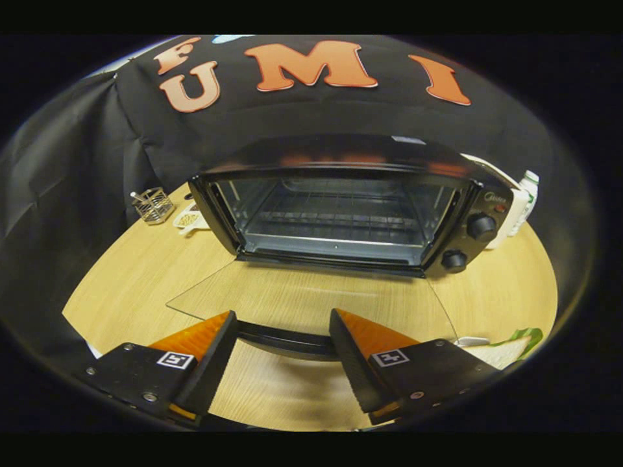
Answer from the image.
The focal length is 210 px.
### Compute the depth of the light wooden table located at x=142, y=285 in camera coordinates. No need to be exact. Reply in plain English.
Along the camera's viewing axis, the light wooden table located at x=142, y=285 is 36 cm out.

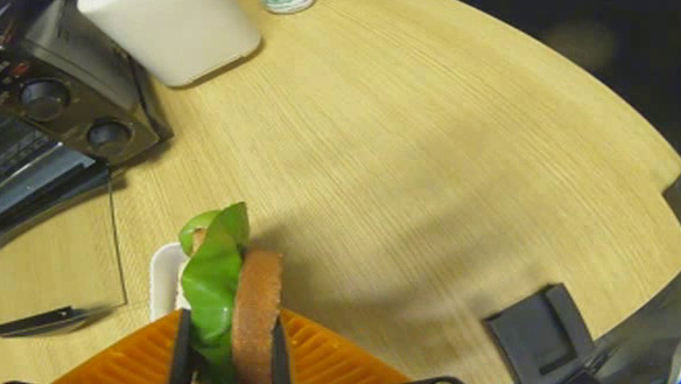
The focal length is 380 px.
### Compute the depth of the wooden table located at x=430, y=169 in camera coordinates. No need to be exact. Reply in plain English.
Along the camera's viewing axis, the wooden table located at x=430, y=169 is 26 cm out.

